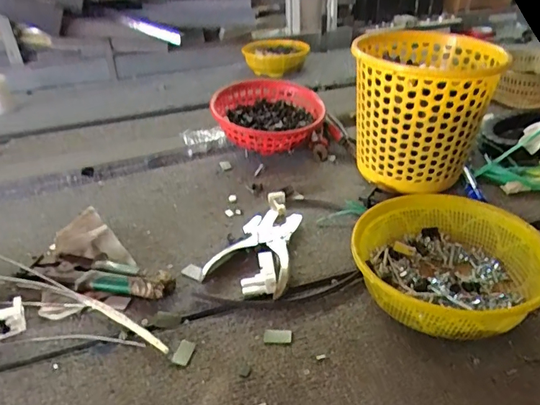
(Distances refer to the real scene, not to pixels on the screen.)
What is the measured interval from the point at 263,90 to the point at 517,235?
1.829 ft

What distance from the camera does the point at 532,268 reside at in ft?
1.620

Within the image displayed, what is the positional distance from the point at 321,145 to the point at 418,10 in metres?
1.751

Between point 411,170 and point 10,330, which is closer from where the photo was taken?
point 10,330

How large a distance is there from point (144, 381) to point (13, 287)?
0.231 m

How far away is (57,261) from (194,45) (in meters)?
1.403

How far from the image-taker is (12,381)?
449 millimetres

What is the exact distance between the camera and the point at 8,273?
0.574 m

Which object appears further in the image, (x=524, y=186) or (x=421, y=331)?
(x=524, y=186)

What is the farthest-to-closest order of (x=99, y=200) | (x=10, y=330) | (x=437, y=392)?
(x=99, y=200) > (x=10, y=330) > (x=437, y=392)

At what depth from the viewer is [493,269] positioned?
0.530 m

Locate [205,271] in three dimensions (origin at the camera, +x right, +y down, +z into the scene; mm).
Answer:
(-76, 82, 558)

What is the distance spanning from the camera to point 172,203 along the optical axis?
73.2 centimetres

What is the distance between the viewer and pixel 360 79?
2.115ft

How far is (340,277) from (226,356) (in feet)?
0.544

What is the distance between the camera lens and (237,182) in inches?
30.09

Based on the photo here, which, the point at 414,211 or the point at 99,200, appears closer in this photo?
the point at 414,211

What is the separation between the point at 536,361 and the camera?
444mm

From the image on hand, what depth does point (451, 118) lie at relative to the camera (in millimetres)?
610

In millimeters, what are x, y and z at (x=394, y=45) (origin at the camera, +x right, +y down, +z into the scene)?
(192, -242, 732)

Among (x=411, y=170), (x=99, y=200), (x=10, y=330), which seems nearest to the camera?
(x=10, y=330)

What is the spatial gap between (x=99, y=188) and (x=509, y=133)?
727 mm

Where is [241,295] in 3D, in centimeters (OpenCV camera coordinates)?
(-3.2, 10.5, 53.3)
